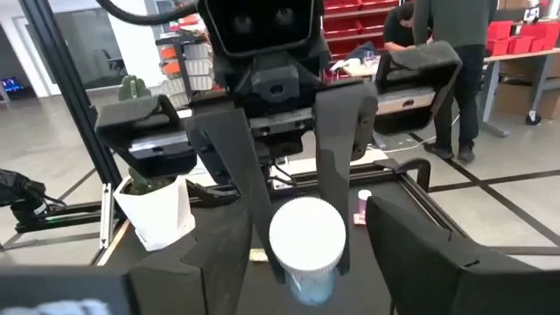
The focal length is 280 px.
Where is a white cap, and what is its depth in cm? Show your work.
Position in the image: (308, 231)
Endpoints: (298, 198), (317, 275)
Span in pixels = sqrt((317 - 298)^2 + (275 - 198)^2) = 79 px
True span: about 2.9 cm
Distance = focal length * true span / span in pixels = 280 * 2.9 / 79 = 10.3 cm
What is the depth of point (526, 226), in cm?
165.9
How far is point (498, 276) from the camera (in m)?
0.049
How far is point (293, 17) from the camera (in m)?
0.131
